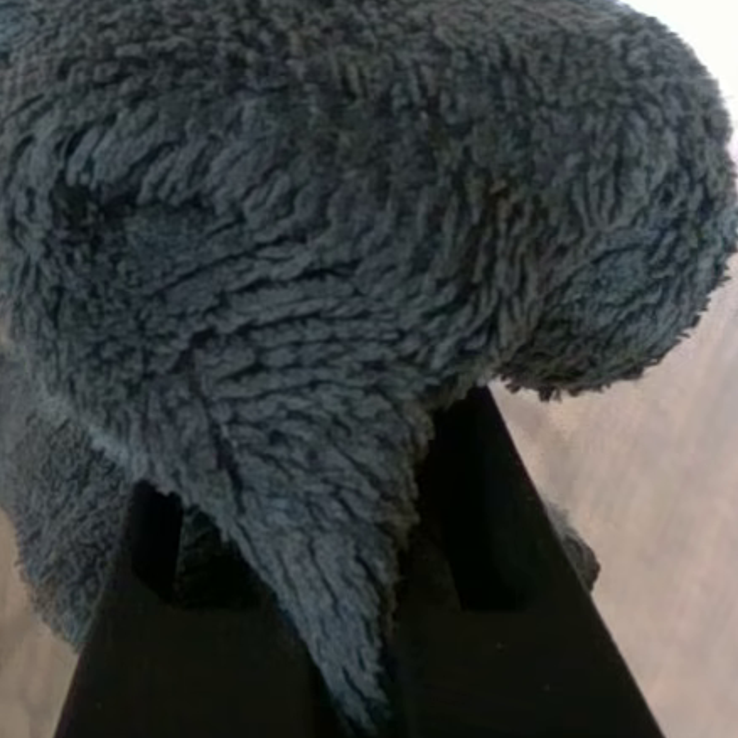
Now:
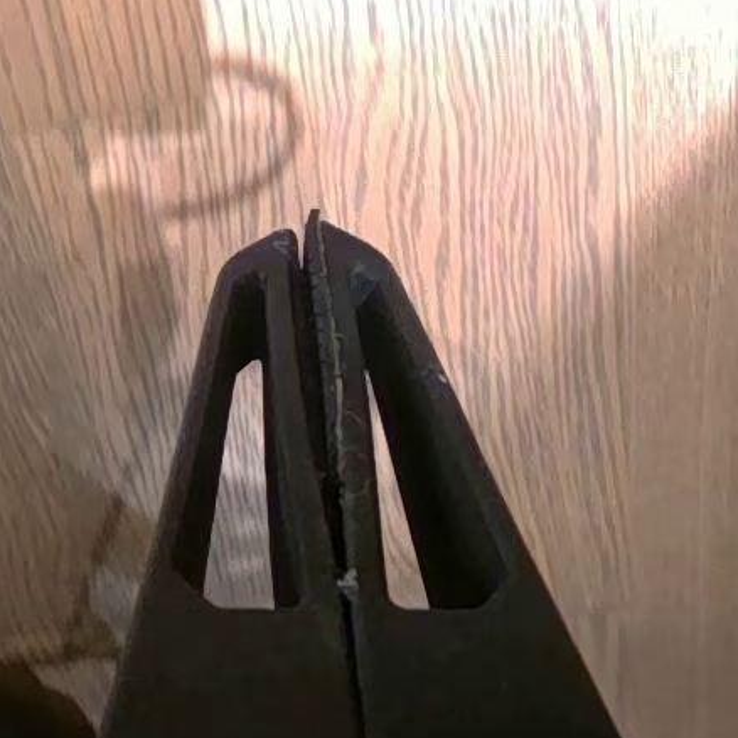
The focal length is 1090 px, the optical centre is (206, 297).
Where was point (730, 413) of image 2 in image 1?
out of view
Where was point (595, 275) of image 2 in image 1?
out of view
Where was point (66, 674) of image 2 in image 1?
out of view
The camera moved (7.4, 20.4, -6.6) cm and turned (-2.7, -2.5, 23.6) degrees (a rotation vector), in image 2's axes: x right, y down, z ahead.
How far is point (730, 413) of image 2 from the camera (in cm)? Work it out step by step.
Same point in image 1: out of view, so can't triangulate
Depth ≈ 49.7 cm
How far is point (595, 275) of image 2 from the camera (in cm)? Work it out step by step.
Same point in image 1: out of view, so can't triangulate
Depth ≈ 47.5 cm
